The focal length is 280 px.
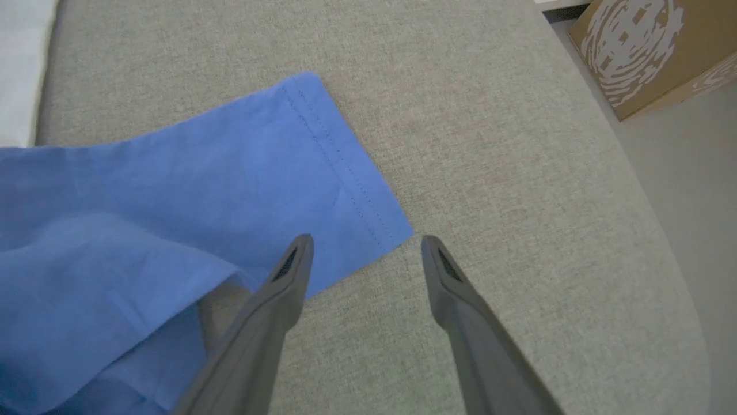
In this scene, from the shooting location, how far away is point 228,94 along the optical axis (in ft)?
0.490

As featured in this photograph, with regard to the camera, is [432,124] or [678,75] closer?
[432,124]

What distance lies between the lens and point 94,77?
0.482 feet

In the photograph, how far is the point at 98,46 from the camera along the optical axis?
0.153 m

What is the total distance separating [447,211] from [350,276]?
0.191ft

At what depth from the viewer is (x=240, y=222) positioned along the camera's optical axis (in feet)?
0.429

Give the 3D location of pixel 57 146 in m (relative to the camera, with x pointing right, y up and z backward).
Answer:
(-0.155, 0.030, -0.134)

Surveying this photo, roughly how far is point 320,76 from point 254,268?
0.107 m

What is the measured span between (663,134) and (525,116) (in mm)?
663

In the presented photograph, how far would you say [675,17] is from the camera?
427 millimetres

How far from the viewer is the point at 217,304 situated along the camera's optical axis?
12.3 cm

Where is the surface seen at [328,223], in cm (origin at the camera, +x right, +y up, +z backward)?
(-1.8, -0.9, -13.4)

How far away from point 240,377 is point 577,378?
0.158 meters

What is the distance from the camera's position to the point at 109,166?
0.130m

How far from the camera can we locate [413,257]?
13.6 cm

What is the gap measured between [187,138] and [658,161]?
79.3 cm

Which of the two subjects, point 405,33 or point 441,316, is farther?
point 405,33

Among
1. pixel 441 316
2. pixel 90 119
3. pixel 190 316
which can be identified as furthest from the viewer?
pixel 90 119

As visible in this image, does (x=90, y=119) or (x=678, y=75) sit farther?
(x=678, y=75)

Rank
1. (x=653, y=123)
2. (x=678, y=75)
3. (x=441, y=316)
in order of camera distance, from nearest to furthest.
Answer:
(x=441, y=316) → (x=678, y=75) → (x=653, y=123)

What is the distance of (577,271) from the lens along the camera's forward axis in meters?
0.146

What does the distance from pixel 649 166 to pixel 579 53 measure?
281 millimetres

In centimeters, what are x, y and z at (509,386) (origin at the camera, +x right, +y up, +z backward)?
(2.8, -3.5, -5.4)
